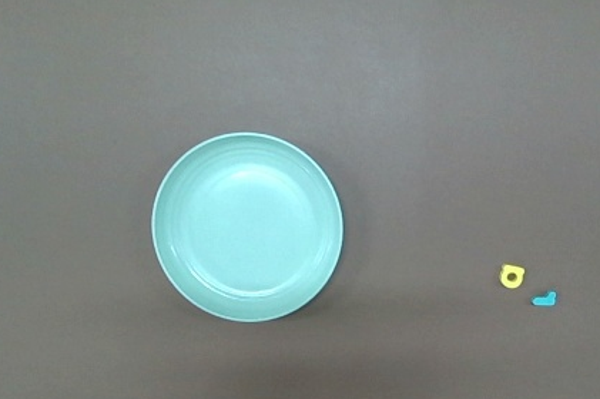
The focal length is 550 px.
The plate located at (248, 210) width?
19.7cm.
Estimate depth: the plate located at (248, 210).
58.9cm.
